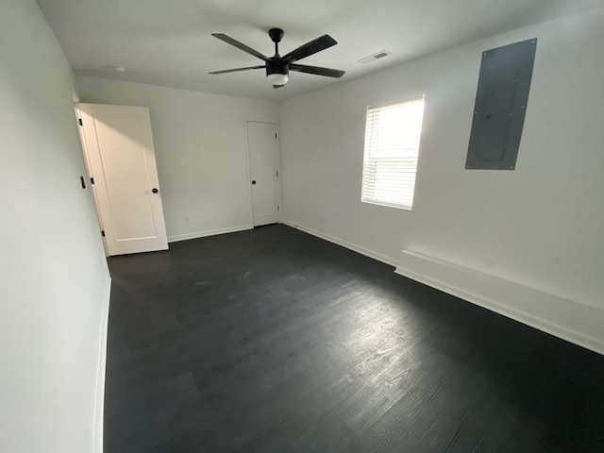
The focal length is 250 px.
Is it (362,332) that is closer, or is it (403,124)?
(362,332)

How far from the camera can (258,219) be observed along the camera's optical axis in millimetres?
5445

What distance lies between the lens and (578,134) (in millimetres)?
1978

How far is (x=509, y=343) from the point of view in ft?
6.67

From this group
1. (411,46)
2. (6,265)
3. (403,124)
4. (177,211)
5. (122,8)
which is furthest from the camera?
(177,211)

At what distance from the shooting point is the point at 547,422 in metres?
1.43

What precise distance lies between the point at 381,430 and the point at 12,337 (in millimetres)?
1649

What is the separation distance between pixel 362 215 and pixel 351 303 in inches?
64.6

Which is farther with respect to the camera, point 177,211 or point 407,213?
point 177,211

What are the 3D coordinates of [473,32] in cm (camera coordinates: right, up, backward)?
(153, 174, -223)

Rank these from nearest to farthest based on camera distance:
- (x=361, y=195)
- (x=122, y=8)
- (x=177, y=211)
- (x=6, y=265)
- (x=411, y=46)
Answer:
(x=6, y=265) < (x=122, y=8) < (x=411, y=46) < (x=361, y=195) < (x=177, y=211)

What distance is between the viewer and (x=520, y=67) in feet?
7.13

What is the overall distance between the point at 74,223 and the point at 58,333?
1.08 m

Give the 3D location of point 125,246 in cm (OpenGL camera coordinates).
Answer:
(-279, -32, -392)

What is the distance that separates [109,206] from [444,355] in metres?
4.55

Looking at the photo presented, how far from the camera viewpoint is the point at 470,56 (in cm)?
245

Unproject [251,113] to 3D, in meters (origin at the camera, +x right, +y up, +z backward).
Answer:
(-0.99, 2.21, -4.87)

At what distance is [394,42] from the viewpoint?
95.5 inches

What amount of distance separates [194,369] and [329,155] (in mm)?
3507

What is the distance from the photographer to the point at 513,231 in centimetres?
238

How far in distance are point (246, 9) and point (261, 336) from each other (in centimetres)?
260

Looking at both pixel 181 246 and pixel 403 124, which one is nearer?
pixel 403 124

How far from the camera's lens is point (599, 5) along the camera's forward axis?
1.78 metres
